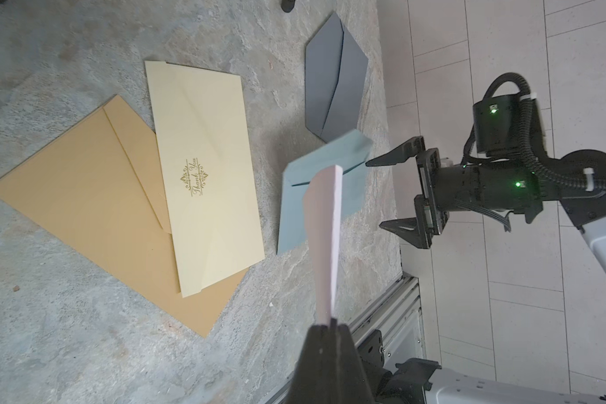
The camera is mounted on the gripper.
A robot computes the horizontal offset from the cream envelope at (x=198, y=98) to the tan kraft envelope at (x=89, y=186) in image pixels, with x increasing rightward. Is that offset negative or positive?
negative
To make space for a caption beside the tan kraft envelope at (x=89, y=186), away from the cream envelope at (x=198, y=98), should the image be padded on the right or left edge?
left
